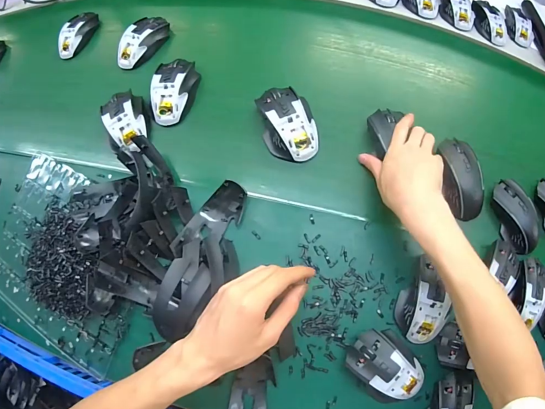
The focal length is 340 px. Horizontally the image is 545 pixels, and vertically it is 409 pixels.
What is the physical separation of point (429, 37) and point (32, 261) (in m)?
0.773

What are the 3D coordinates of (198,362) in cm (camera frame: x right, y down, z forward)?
(-7.1, 15.0, 29.4)

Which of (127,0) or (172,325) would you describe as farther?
(127,0)

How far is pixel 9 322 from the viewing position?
41.4 centimetres

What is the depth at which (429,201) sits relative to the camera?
1.111ft

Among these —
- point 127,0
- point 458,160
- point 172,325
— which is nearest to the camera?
point 172,325

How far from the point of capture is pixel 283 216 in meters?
0.437

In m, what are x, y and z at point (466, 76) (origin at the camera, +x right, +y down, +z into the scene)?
(0.337, -0.227, 0.490)

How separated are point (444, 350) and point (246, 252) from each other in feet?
0.955

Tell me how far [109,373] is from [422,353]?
42.7 centimetres

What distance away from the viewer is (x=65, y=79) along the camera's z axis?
0.539 m

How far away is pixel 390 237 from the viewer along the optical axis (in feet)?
1.410

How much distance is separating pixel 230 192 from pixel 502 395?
395 mm

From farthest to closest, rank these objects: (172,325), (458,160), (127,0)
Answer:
(127,0), (458,160), (172,325)

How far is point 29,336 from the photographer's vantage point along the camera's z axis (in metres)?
0.409

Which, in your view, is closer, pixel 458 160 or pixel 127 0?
pixel 458 160

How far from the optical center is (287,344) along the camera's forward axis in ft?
1.285

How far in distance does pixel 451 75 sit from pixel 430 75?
43 millimetres

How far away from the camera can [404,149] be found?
1.298 ft

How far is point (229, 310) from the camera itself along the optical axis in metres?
0.292

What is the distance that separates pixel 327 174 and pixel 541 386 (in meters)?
0.380

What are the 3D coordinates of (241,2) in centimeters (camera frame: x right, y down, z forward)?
(-5.3, -36.4, 53.1)
